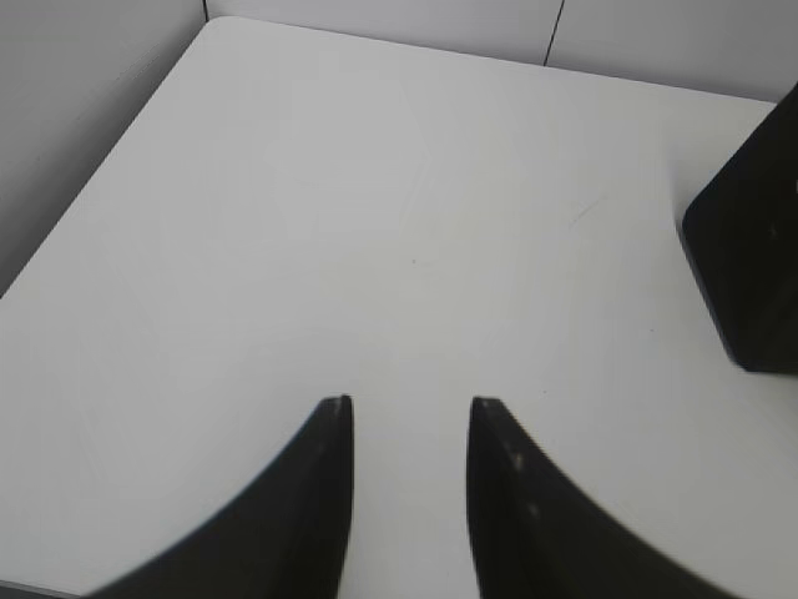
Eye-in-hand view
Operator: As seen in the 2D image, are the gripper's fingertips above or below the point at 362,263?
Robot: Below.
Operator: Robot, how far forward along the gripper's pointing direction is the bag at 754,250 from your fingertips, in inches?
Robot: Roughly 11 in.
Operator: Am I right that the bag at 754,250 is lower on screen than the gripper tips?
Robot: No.
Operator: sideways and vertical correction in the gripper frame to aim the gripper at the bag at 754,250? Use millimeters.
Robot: 232 mm to the right, 57 mm down.
